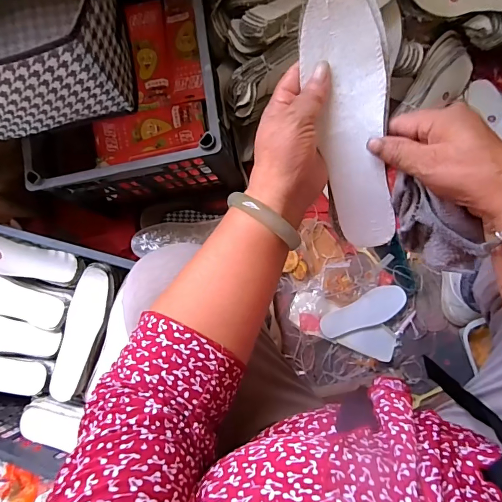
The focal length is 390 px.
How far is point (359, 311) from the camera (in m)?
0.76
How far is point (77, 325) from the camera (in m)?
0.67
